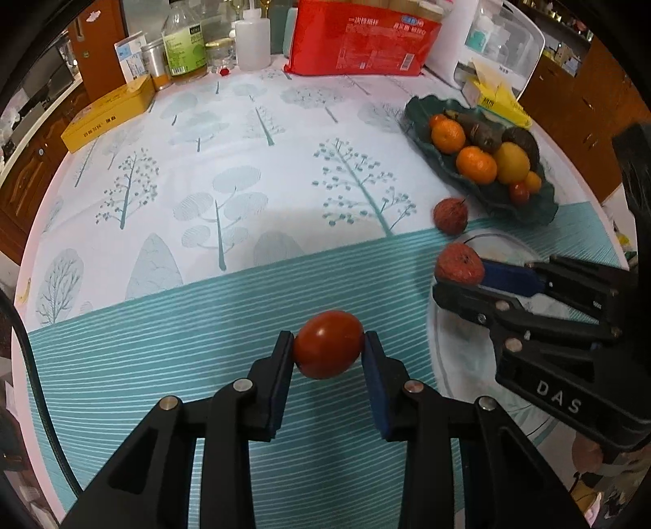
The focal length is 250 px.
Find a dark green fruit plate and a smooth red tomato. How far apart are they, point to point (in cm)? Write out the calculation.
Dark green fruit plate: pixel (493, 204), depth ≈ 18.7 cm
Smooth red tomato: pixel (328, 344), depth ≈ 10.1 cm
Difference in the image plane ≈ 18.2 cm
Depth difference = 18.7 - 10.1 = 8.6 cm
Total distance = √(difference in the image plane² + depth difference²) = √(18.2² + 8.6²) = 20.1 cm
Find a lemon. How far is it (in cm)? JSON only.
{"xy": [514, 166], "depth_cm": 19.9}
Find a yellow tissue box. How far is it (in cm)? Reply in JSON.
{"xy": [500, 103], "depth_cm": 28.9}
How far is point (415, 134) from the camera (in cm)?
21.6
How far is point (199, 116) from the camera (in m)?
0.245
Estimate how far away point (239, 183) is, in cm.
19.7
